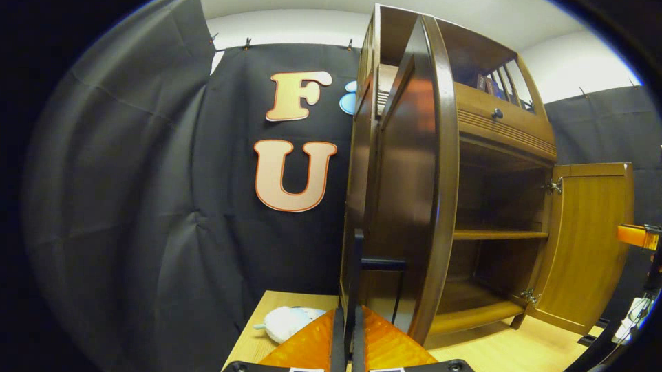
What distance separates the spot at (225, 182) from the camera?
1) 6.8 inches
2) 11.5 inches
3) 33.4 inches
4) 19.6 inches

3

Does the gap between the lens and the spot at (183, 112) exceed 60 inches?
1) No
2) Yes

1

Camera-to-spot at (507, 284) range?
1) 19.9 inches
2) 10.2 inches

1

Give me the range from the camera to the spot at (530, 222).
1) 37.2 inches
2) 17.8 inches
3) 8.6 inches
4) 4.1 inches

2

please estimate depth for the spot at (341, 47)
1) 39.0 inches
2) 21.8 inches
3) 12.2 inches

1

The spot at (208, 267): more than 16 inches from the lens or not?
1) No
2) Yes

2

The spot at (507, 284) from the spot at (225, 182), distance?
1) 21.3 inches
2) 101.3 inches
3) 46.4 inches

3

